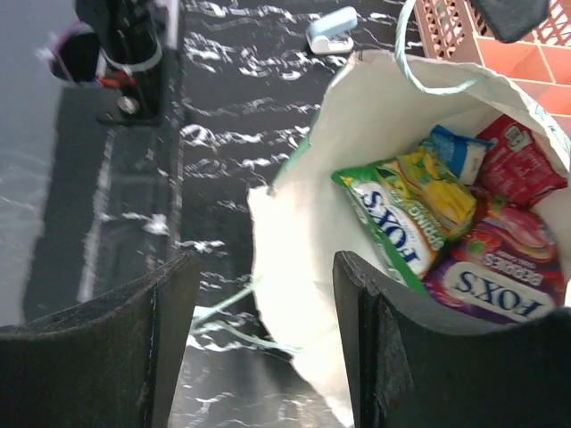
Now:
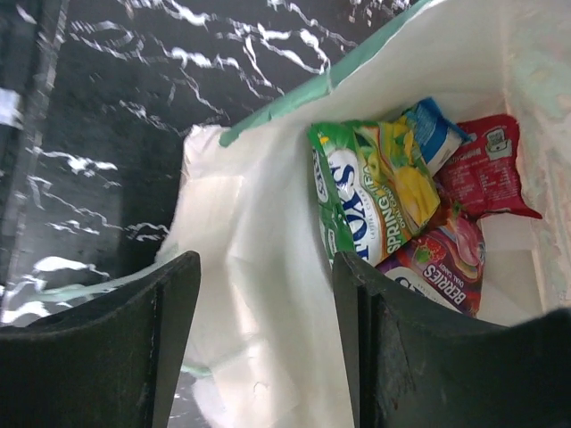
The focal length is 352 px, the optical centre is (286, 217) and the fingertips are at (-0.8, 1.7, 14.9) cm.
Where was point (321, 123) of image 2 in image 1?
[344, 169]
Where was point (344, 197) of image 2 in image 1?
[377, 215]
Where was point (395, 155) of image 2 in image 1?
[420, 176]
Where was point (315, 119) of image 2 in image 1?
[337, 168]
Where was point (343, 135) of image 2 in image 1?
[365, 173]
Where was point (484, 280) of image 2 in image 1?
[561, 258]
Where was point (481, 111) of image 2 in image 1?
[489, 119]
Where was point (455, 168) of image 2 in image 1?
[491, 171]
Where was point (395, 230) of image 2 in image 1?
[432, 229]
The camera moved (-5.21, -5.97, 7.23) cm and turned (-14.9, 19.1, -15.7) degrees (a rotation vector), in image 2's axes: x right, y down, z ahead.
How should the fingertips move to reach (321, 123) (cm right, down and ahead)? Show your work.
In image 1: (344, 169)
Lens distortion: small
With the camera's turn undone = (344, 169) rotated by (14.9, -19.1, 15.7) degrees = (251, 73)
Parallax in x = 251 - 321 = -70 px
Pixels from centre = 251 - 286 = -35 px
Depth = (focal length * move right - pixels from centre * move ahead) / parallax = (352 * (-5.21) - (-35) * 7.23) / (-70) = (-1833.92 - (-253.05)) / (-70) = -1580.87 / (-70) = 22.6 cm
Right of the camera = (x - centre x) * depth / focal length = (321 - 286) * 22.6 / 352 = 2.2 cm
Down from the camera = (y - centre y) * depth / focal length = (123 - 217) * 22.6 / 352 = -6.0 cm
Offset = (right, down, depth) - fingertips = (2.2, -6.0, 22.6) - (-0.8, 1.7, 14.9) = (3.0, -7.7, 7.7) cm
Would the fingertips close on that exact spot? no
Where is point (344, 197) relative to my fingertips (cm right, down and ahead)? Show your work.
In image 1: (377, 215)
Lens distortion: small
With the camera's turn undone = (377, 215) rotated by (14.9, -19.1, 15.7) degrees = (269, 132)
Parallax in x = 269 - 344 = -75 px
Pixels from centre = 269 - 286 = -17 px
Depth = (focal length * move right - pixels from centre * move ahead) / parallax = (352 * (-5.21) - (-17) * 7.23) / (-75) = (-1833.92 - (-122.91)) / (-75) = -1711.01 / (-75) = 22.8 cm
Right of the camera = (x - centre x) * depth / focal length = (344 - 286) * 22.8 / 352 = 3.8 cm
Down from the camera = (y - centre y) * depth / focal length = (197 - 217) * 22.8 / 352 = -1.3 cm
Offset = (right, down, depth) - fingertips = (3.8, -1.3, 22.8) - (-0.8, 1.7, 14.9) = (4.6, -3.0, 7.9) cm
Would the fingertips close on that exact spot? no
